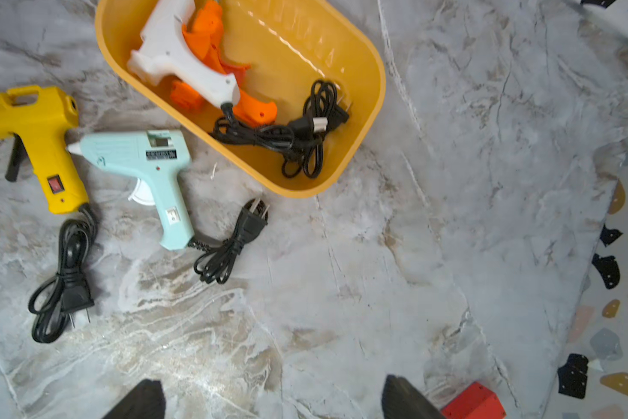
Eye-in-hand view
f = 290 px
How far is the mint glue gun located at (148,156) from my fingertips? 247 millimeters.
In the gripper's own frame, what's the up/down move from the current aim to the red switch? Down 223 millimeters.
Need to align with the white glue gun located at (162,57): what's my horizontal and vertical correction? Left 103 millimeters / up 101 millimeters.
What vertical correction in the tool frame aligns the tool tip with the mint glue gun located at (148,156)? Up 23 millimeters.
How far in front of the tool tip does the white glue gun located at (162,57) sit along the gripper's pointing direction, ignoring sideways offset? 231 millimeters.
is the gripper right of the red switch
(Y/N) N.
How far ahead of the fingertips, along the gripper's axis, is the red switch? 141 millimeters.
